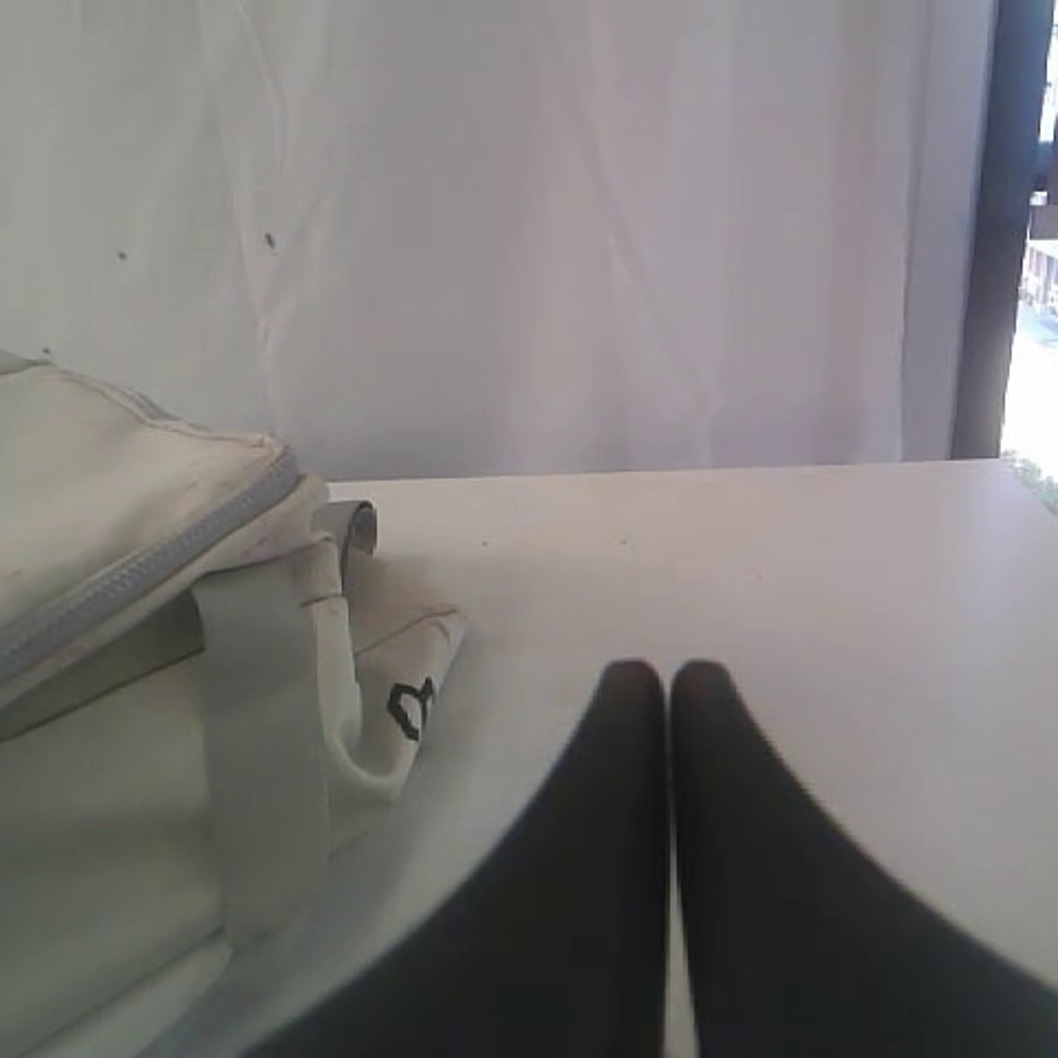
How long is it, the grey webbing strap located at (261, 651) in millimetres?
129 mm
